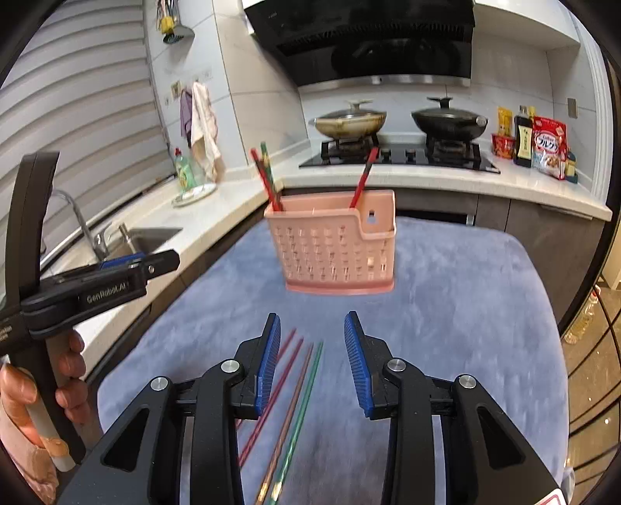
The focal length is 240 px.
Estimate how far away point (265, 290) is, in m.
0.429
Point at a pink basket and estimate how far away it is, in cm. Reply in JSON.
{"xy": [333, 248], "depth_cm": 34.4}
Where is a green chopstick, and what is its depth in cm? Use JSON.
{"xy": [285, 463], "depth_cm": 18.9}
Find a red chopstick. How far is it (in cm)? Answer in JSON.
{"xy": [372, 158], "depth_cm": 31.6}
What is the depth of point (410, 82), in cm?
84.4
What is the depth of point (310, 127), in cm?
124.5
